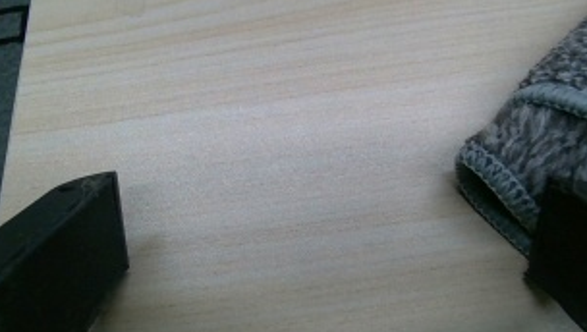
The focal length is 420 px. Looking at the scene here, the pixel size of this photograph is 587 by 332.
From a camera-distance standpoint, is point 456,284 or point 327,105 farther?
point 327,105

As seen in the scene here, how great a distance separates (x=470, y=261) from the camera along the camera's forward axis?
0.097m

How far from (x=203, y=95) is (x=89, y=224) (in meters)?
0.054

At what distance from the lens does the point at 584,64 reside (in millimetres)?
84

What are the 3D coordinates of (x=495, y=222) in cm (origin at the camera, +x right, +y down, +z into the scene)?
(4.7, 1.3, 9.9)

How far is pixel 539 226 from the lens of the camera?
0.079 m

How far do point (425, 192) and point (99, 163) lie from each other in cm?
8.4

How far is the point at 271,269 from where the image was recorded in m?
0.096

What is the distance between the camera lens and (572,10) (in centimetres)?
13.2

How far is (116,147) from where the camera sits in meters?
0.111

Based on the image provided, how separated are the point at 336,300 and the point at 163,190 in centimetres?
5.0

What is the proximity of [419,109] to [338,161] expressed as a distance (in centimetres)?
2.8

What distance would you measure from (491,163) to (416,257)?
2.8cm

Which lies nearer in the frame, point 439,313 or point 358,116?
point 439,313

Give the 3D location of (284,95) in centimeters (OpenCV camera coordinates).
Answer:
(-0.2, -2.0, 11.8)

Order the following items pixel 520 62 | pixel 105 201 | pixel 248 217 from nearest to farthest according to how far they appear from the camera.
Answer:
pixel 105 201
pixel 248 217
pixel 520 62

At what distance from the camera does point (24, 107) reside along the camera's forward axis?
11.8cm

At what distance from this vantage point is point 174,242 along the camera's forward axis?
0.099m

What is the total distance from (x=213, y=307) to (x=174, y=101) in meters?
0.058

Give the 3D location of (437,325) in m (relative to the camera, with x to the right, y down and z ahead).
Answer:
(0.031, 0.035, 0.091)

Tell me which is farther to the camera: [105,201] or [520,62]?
[520,62]

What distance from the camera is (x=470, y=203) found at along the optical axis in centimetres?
10.3

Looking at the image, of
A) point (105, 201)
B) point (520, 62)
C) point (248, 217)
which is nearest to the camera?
point (105, 201)
